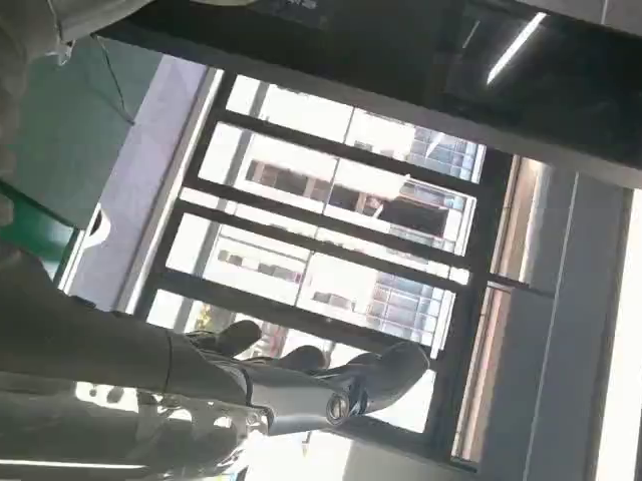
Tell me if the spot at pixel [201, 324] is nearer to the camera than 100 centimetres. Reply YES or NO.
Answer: NO.
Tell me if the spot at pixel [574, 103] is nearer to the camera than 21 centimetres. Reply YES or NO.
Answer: NO.
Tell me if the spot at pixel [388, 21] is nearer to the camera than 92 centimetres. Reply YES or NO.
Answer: YES.
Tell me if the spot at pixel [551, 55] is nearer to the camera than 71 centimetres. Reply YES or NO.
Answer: YES.
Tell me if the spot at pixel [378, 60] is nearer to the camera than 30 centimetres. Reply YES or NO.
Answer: NO.
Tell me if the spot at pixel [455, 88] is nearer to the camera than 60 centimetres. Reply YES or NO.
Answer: YES.
